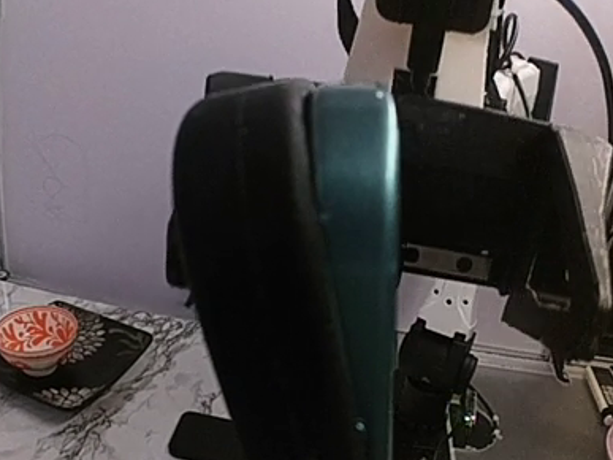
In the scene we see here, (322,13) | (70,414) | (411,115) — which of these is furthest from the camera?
(322,13)

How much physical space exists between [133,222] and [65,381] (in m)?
0.316

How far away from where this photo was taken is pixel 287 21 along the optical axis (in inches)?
28.17

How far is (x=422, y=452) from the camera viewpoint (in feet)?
1.881

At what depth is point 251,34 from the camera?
72.9cm

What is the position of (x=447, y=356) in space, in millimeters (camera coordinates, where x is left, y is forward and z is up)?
(-150, 543, -133)

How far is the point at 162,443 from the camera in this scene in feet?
1.802

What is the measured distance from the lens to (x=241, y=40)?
73.3 centimetres

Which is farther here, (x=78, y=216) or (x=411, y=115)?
(x=78, y=216)

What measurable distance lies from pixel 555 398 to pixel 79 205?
2.704 feet

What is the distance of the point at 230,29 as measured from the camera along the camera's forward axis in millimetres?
731

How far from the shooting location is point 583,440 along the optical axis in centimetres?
62.2

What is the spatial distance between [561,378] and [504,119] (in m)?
0.707

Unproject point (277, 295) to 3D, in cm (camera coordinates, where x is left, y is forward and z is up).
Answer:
(0.2, 4.6, -0.6)

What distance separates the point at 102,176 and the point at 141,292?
20.9 cm

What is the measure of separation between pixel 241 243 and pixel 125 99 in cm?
81.6

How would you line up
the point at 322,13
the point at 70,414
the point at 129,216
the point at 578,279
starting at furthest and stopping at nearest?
the point at 129,216, the point at 322,13, the point at 70,414, the point at 578,279

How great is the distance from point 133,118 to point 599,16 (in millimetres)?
709

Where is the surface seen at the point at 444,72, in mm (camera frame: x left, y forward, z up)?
(-61, 227, 71)

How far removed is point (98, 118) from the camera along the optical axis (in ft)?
2.632

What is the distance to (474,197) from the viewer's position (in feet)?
0.557

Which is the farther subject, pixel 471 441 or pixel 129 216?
pixel 129 216

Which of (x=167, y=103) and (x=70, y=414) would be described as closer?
(x=70, y=414)
